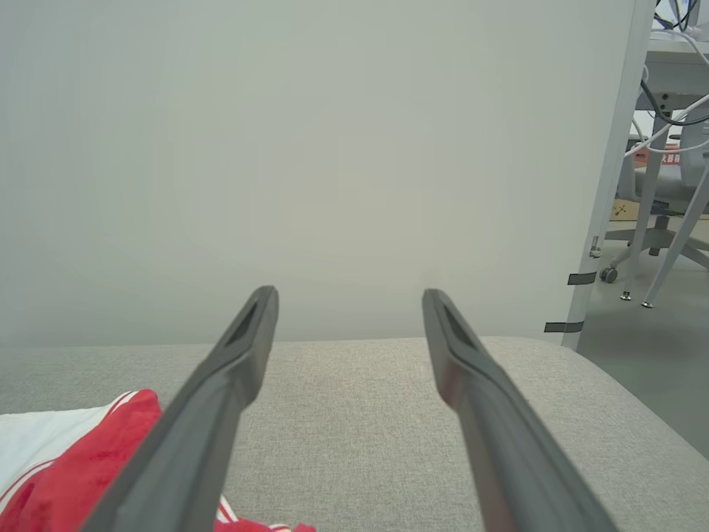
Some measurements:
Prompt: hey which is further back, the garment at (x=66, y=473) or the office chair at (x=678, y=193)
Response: The office chair.

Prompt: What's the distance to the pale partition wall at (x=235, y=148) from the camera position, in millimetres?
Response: ~557 millimetres.

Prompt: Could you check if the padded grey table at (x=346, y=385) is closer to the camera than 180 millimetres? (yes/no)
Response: No.

